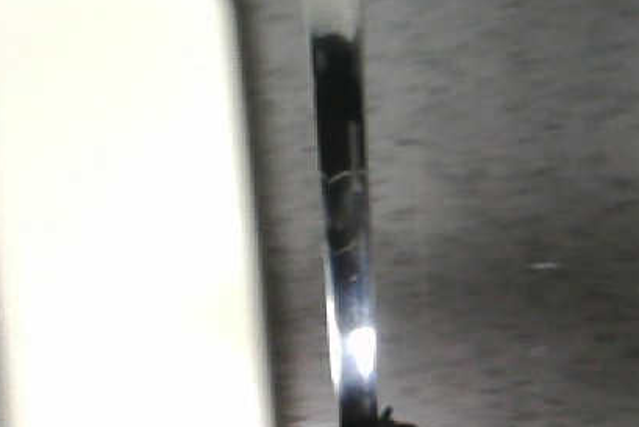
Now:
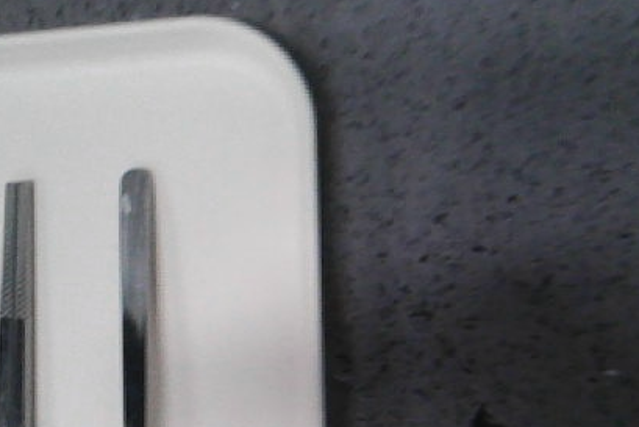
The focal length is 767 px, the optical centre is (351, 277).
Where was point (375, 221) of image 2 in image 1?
[303, 115]
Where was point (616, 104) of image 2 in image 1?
out of view
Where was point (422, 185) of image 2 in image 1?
hidden
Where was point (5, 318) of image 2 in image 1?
out of view
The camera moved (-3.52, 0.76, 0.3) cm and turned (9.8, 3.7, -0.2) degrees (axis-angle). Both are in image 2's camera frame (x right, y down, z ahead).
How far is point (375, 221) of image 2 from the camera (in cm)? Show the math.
In image 1: (303, 115)
Lens distortion: small
Without the rotation = (303, 115) rotated by (-9.8, -3.7, 0.2) degrees = (255, 248)
Disparity in x = 255 - 375 = -120 px
Pixels from centre = 255 - 351 = -96 px
Depth = (focal length · move right - pixels from centre · move ahead) / disparity = (767 · (-3.52) - (-96) · 0.3) / (-120) = (-2699.84 - (-28.8)) / (-120) = -2671.04 / (-120) = 22.3 cm
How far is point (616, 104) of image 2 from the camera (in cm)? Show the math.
In image 1: out of view, so can't triangulate
Depth ≈ 22.4 cm
